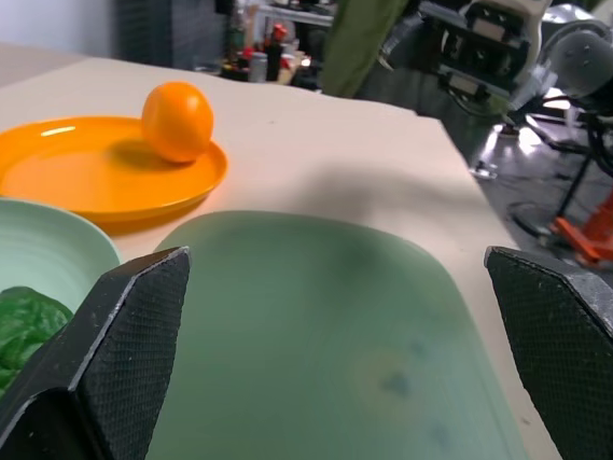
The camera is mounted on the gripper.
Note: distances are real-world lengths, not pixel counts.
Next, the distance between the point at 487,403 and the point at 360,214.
19.1 cm.
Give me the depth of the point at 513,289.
8.8 cm.
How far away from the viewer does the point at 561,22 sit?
33.0 cm.
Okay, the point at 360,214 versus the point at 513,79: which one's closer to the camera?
The point at 513,79.
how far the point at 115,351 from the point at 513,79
28.2 cm.
